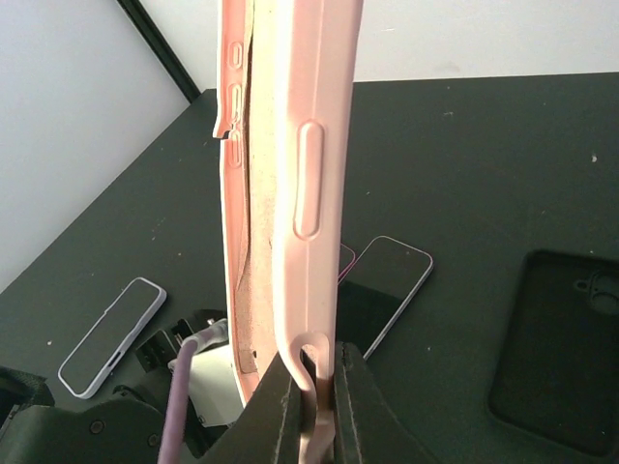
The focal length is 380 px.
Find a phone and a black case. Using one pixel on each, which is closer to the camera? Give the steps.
Phone: pixel (91, 362), depth: about 45.2 cm
Black case: pixel (555, 386), depth: about 26.0 cm
Depths: 26.0 < 45.2
Answer: black case
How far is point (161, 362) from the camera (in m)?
0.284
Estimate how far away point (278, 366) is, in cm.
7.7
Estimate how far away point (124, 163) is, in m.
0.861
